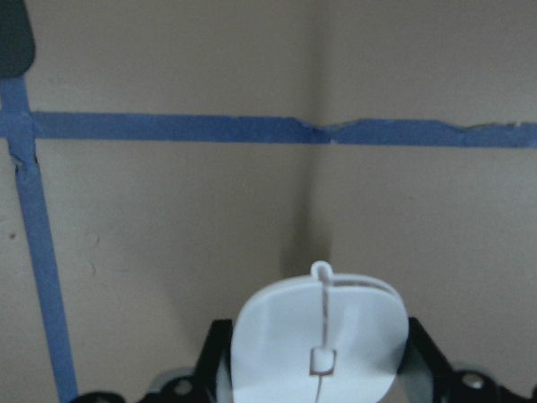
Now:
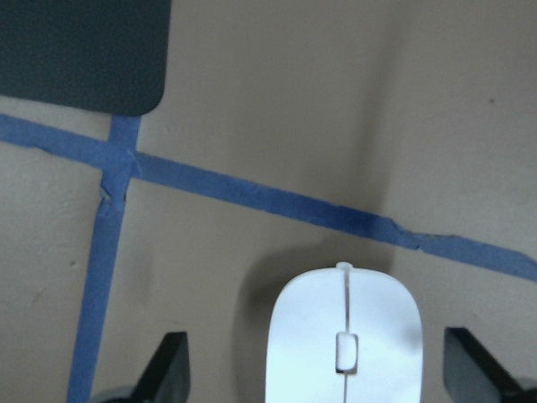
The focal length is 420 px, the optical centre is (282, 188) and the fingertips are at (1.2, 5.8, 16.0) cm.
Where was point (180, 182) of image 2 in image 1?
[83, 132]
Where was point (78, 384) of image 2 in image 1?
[58, 351]
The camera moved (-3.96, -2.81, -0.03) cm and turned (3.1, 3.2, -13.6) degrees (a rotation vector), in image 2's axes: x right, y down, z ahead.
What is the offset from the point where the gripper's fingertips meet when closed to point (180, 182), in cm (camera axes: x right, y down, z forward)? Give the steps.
Match in image 1: (83, 132)
Lens distortion: small
With the camera's turn undone = (83, 132) rotated by (-3.1, -3.2, 13.6) degrees = (72, 105)
Shift in x = 72 - 180 = -108 px
Pixels from centre = 72 - 282 = -210 px
Depth = (focal length * move right - pixels from centre * move ahead) / shift = (420 * (-3.96) - (-210) * (-0.03)) / (-108) = (-1663.2 - 6.3) / (-108) = -1669.5 / (-108) = 15.5 cm
Right of the camera = (x - centre x) * depth / focal length = (180 - 282) * 15.5 / 420 = -3.8 cm
Down from the camera = (y - centre y) * depth / focal length = (182 - 188) * 15.5 / 420 = -0.2 cm
Offset = (right, down, depth) - fingertips = (-3.8, -0.2, 15.5) - (1.2, 5.8, 16.0) = (-5.0, -6.0, -0.5) cm
Between the fingers? no
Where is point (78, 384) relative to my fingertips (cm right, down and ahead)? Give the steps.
Match in image 1: (58, 351)
Lens distortion: small
With the camera's turn undone = (58, 351) rotated by (-3.1, -3.2, 13.6) degrees = (-15, 320)
Shift in x = -15 - 78 = -93 px
Pixels from centre = -15 - 282 = -297 px
Depth = (focal length * move right - pixels from centre * move ahead) / shift = (420 * (-3.96) - (-297) * (-0.03)) / (-93) = (-1663.2 - 8.91) / (-93) = -1672.11 / (-93) = 18.0 cm
Right of the camera = (x - centre x) * depth / focal length = (78 - 282) * 18.0 / 420 = -8.7 cm
Down from the camera = (y - centre y) * depth / focal length = (384 - 188) * 18.0 / 420 = 8.4 cm
Offset = (right, down, depth) - fingertips = (-8.7, 8.4, 18.0) - (1.2, 5.8, 16.0) = (-9.9, 2.6, 2.0) cm
Between the fingers? no
